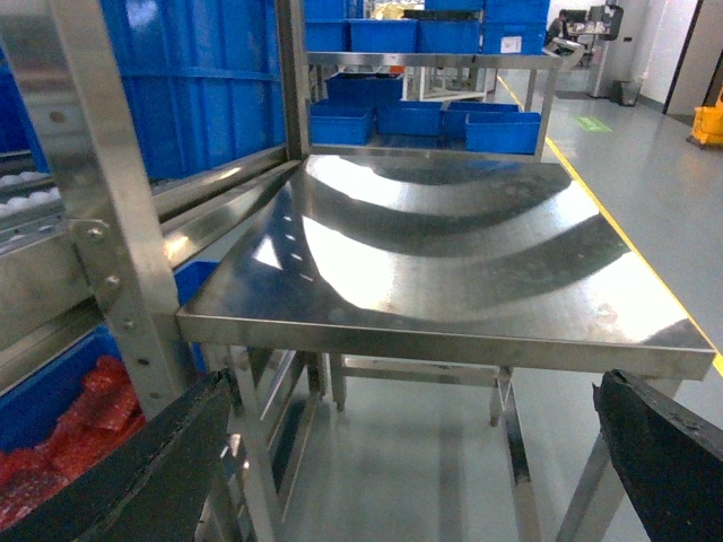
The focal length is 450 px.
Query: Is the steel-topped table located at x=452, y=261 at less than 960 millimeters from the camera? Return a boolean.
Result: True
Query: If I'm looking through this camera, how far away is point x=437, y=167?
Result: 946 millimeters
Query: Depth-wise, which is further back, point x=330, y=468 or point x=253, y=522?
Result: Point x=330, y=468
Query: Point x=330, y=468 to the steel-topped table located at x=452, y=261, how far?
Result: 849 millimeters
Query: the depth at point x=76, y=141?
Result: 341 millimeters
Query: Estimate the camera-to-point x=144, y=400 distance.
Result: 501 millimeters
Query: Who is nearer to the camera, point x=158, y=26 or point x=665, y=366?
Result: Point x=665, y=366
